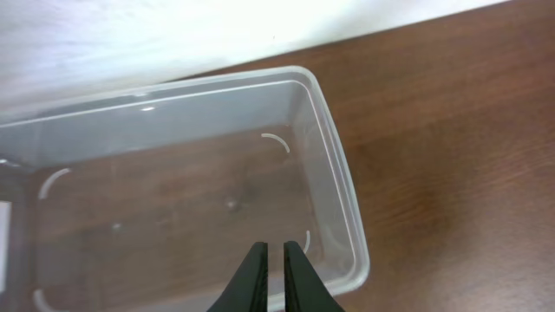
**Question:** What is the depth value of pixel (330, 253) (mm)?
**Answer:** Looks like 298mm.

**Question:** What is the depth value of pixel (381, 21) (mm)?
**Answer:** Looks like 385mm.

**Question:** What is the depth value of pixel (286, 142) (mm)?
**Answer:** Looks like 337mm.

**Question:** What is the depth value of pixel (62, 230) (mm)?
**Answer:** Looks like 293mm.

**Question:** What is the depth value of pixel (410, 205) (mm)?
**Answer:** Looks like 318mm.

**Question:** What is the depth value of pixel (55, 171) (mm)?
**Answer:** Looks like 313mm.

